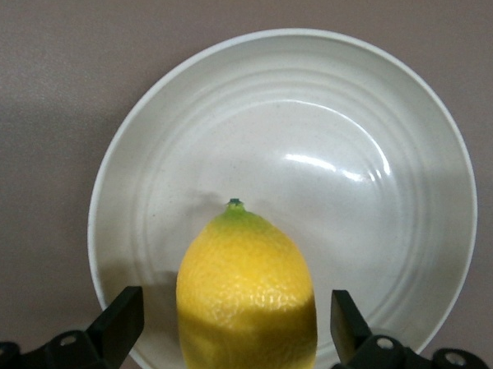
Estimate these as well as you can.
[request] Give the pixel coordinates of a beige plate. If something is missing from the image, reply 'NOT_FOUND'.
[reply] column 403, row 148
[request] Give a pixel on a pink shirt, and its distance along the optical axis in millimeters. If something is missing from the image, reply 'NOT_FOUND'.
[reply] NOT_FOUND
